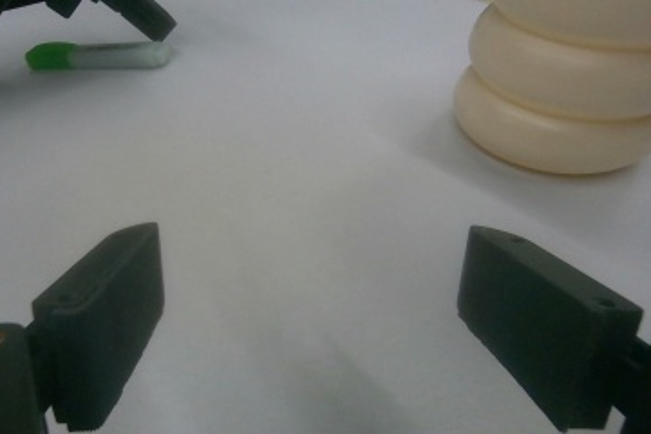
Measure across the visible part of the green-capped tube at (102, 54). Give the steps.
Real span: about 12.3 cm
Opposite edges: (26, 57), (172, 53)
Span in pixels = sqrt((172 - 26)^2 + (57 - 53)^2) = 146 px
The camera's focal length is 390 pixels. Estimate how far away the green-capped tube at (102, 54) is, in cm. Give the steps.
Distance from the camera = focal length * real span / span in pixels = 390 * 12.3 / 146 = 32.9 cm
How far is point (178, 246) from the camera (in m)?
0.192
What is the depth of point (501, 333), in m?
0.083
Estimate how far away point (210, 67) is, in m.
0.315
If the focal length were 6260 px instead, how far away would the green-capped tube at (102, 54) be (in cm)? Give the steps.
Distance from the camera = focal length * real span / span in pixels = 6260 * 12.3 / 146 = 527.4 cm
